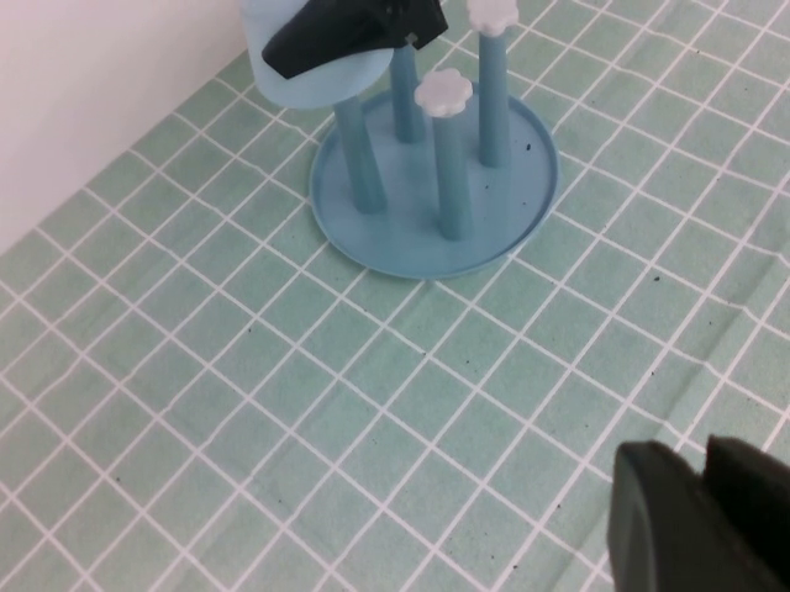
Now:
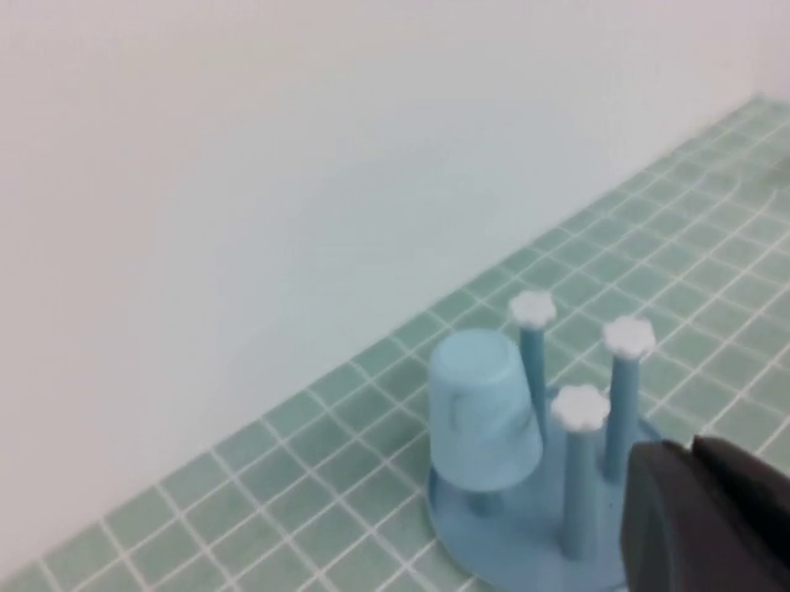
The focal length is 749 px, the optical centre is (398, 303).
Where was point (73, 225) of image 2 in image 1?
out of view
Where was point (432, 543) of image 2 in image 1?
[323, 246]
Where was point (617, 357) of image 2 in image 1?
[483, 34]
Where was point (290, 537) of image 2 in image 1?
[184, 259]
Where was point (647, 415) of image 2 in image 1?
[521, 96]
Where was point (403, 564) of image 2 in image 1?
[297, 269]
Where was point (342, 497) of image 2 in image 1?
[230, 217]
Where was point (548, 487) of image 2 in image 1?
[429, 181]
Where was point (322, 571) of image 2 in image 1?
[220, 287]
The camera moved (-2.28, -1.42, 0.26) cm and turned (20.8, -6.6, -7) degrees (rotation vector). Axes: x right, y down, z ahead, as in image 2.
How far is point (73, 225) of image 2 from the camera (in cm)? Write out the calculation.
Same point in image 1: out of view, so can't triangulate
Estimated depth ≈ 45.1 cm
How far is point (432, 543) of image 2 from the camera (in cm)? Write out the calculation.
Same point in image 1: (323, 246)
Lens distortion: small
Without the rotation = (323, 246) rotated by (-20.8, 6.6, 7) degrees = (400, 520)
Parallax in x = 400 − 432 = -32 px
Pixels from centre = 400 − 398 = 2 px
Depth = (focal length × move right − pixels from centre × move ahead) ÷ parallax = (749 × (-2.28) − 2 × 0.26) ÷ (-32) = (-1707.72 − 0.52) ÷ (-32) = -1708.24 ÷ (-32) = 53.4 cm
